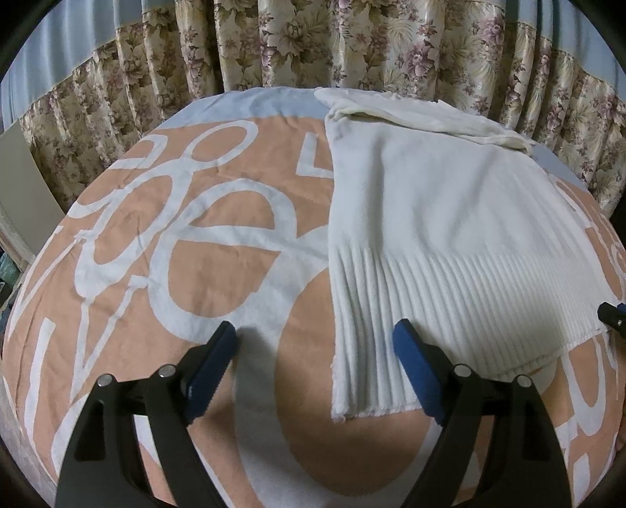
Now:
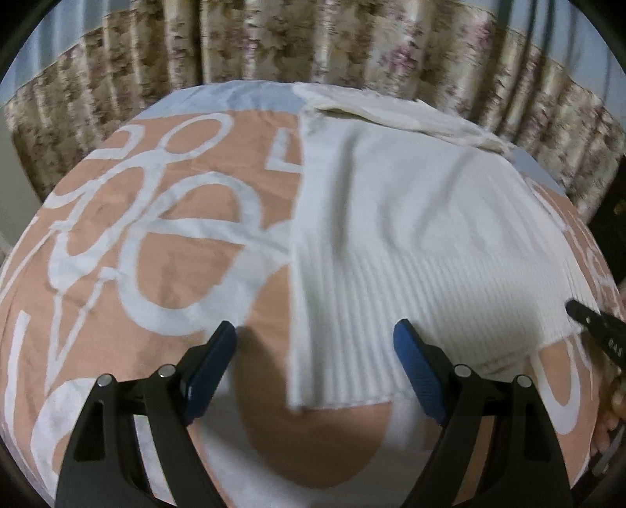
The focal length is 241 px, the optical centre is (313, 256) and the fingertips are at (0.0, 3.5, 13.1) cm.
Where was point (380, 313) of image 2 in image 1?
[417, 317]
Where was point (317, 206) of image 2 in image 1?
[351, 210]
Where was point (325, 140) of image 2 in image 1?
[352, 144]
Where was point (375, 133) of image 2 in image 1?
[401, 135]
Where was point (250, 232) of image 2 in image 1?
[285, 238]
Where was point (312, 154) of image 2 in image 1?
[341, 158]
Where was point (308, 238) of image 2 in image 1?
[346, 243]
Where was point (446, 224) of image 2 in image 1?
[477, 224]
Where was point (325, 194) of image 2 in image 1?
[358, 198]
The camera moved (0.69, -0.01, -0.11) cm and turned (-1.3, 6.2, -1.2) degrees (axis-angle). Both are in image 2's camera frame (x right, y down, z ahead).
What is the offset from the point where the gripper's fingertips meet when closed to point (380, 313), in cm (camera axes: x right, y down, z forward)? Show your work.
In image 1: (417, 317)
Lens distortion: small
Corrected for the turn = (417, 317) rotated by (1.3, -6.2, 1.2) degrees = (386, 311)
Disparity in x = 386 - 380 = 6 px, too small to triangulate
Depth ≈ 12.6 cm
Right of the camera ≈ 3.7 cm
Down from the camera ≈ 3.1 cm
Offset = (right, down, depth) - fingertips = (3.7, 3.1, 12.6) - (0.0, 3.5, 13.1) = (3.7, -0.4, -0.5) cm
Is that point where the fingertips would close? maybe
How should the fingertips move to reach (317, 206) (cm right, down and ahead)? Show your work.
In image 1: (351, 210)
Lens distortion: small
Corrected for the turn = (351, 210) rotated by (1.3, -6.2, 1.2) degrees = (326, 205)
Disparity in x = 326 - 317 = 9 px, too small to triangulate
Depth ≈ 16.1 cm
Right of the camera = (x - centre x) · depth / focal length = (317 - 313) · 16.1 / 241 = 0.3 cm
Down from the camera = (y - centre y) · depth / focal length = (206 - 256) · 16.1 / 241 = -3.3 cm
Offset = (right, down, depth) - fingertips = (0.3, -3.3, 16.1) - (0.0, 3.5, 13.1) = (0.3, -6.8, 3.0) cm
Is that point where the fingertips would close? no
